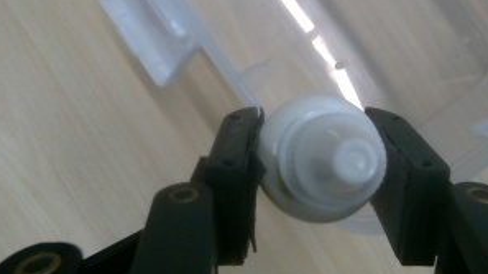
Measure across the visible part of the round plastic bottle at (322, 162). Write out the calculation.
Actual size ≈ 3.1 cm
Endpoints: (322, 95), (322, 222)
Size in pixels = 222 - 95 = 127 px
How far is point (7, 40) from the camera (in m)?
0.253
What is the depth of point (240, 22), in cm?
26.3
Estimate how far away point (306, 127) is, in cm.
8.3
